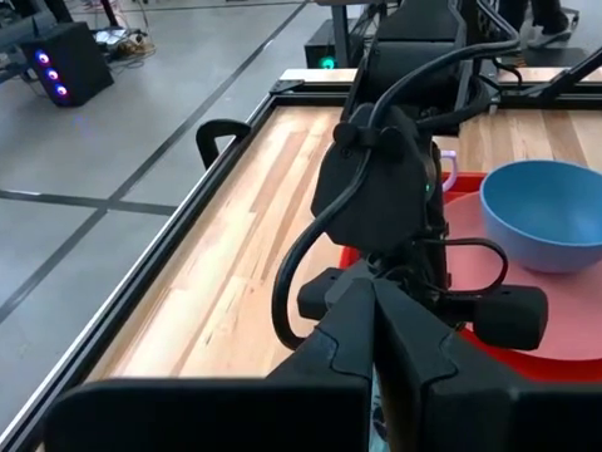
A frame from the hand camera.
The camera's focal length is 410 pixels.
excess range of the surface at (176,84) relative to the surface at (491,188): 2981 mm.
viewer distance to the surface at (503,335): 247 mm.
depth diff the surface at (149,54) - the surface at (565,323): 3767 mm.
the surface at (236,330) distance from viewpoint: 446 mm.
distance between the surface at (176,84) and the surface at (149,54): 992 mm.
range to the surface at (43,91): 3730 mm.
